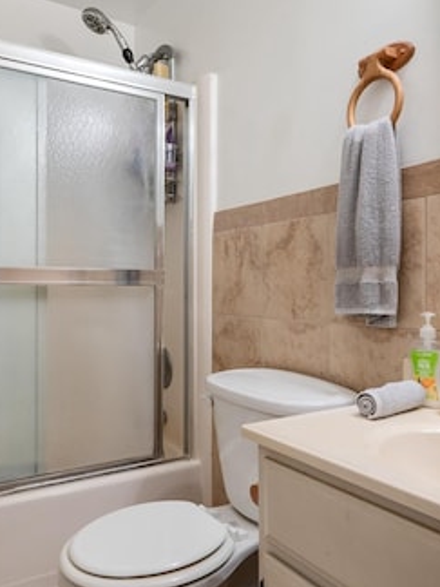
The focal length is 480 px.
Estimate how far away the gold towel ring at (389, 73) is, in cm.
112.9
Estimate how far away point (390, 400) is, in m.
0.89
